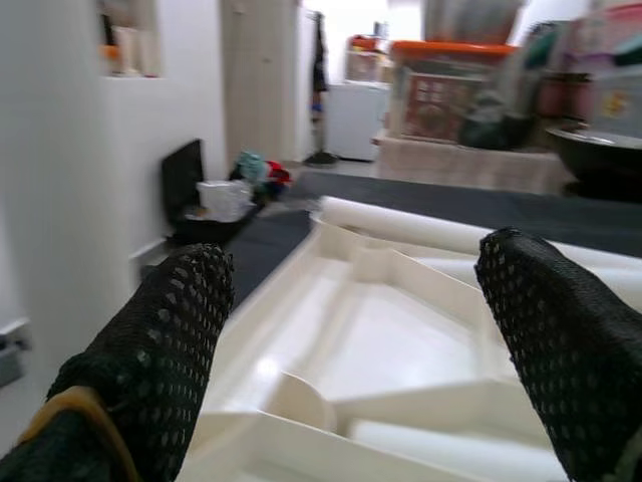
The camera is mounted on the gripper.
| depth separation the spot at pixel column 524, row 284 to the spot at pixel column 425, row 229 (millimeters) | 326 |
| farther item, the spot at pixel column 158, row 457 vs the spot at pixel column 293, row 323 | spot at pixel column 293, row 323 |
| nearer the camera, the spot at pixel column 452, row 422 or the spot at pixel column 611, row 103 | spot at pixel column 452, row 422 |
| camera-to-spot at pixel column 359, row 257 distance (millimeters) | 394 |
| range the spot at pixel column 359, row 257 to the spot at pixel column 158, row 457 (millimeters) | 335 |
